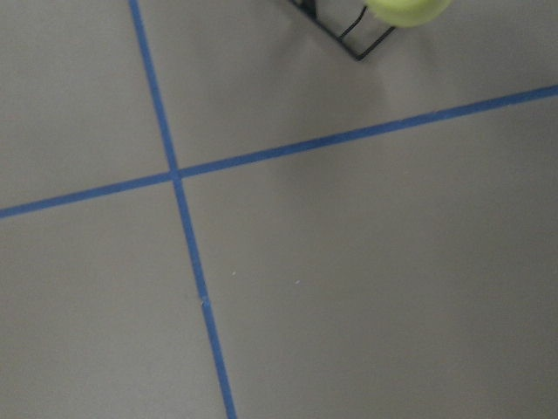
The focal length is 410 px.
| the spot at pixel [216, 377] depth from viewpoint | 0.41 m |
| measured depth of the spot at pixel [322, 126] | 0.40 m |
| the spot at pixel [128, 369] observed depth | 0.41 m |
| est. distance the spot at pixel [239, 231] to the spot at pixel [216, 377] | 0.15 m |
